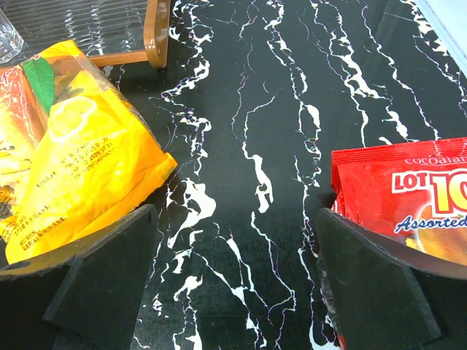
If this photo were printed mirror-reversed across a two-page spread, which page would the red bag located at [403, 191] be on, left or right?
1. left
2. right
1.
With the gripper at the image centre, which of its sides is more likely to bump the red bag located at [403, 191], left or right?
1. right
2. left
1.
The yellow bag located at [98, 162] should sit in the middle of the final image. Trimming is not allowed, only adding canvas: which side, left or right?
1. right
2. left
2.
